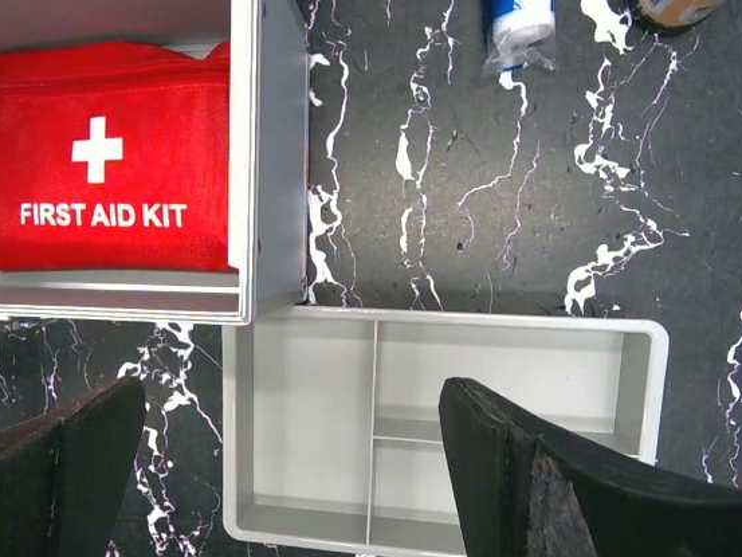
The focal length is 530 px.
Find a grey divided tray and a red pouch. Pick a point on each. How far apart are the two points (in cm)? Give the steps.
Grey divided tray: at (336, 466), depth ≈ 33.8 cm
Red pouch: at (109, 134), depth ≈ 29.4 cm
Offset in the image plane ≈ 23.5 cm
Depth offset = 33.8 − 29.4 = 4.4 cm
Distance = √(offset in the image plane² + depth offset²) = √(23.5² + 4.4²) = 23.9 cm
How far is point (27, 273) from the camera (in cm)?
35.8
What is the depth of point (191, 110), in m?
0.28
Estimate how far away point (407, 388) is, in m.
0.32
